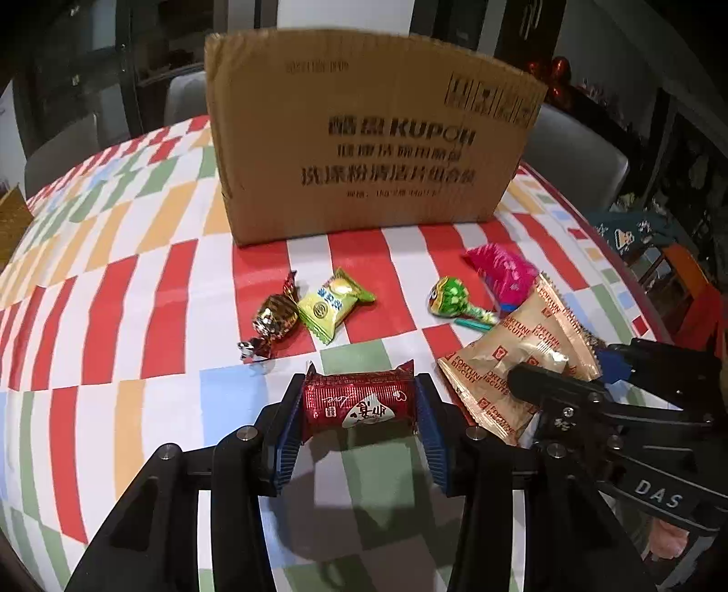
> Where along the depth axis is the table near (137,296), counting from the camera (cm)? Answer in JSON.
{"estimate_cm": 16.0}
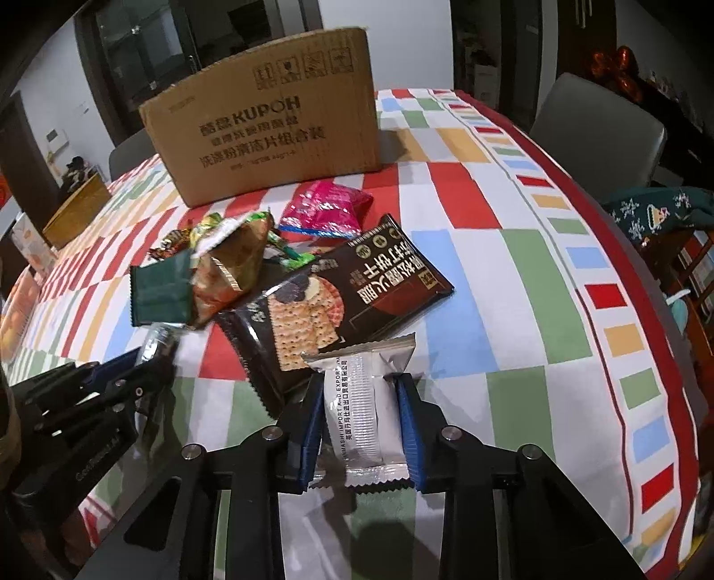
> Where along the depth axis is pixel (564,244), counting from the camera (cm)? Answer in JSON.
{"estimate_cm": 17.4}
